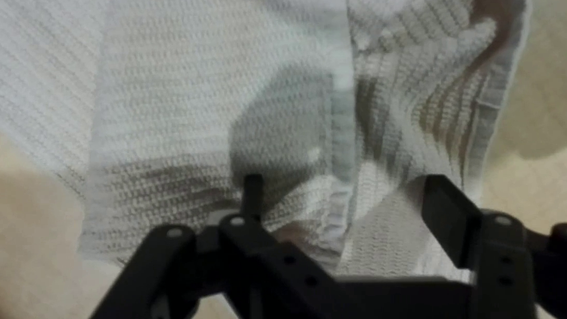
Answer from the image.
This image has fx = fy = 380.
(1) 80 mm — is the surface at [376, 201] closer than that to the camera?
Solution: No.
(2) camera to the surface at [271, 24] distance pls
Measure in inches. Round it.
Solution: That's 6 in.
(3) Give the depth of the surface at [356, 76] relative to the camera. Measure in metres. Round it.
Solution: Approximately 0.15 m.
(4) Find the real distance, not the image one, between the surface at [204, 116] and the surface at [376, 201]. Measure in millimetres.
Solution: Around 86 mm, point to point.
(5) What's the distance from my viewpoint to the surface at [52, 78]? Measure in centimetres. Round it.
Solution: About 17 cm.
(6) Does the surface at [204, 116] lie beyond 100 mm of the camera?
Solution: Yes.
